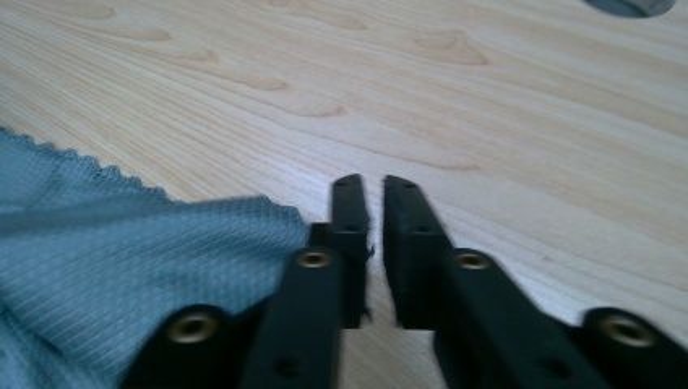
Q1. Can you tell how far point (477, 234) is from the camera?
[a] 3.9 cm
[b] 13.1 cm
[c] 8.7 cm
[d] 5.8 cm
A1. [b] 13.1 cm

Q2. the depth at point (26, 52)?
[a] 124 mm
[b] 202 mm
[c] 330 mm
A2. [b] 202 mm

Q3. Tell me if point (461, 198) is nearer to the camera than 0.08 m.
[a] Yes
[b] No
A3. [b] No

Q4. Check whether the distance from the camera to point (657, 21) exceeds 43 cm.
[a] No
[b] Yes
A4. [a] No

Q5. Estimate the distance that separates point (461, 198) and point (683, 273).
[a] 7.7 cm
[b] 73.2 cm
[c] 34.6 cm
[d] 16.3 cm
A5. [a] 7.7 cm

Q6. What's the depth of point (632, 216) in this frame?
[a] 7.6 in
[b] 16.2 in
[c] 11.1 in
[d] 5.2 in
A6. [d] 5.2 in

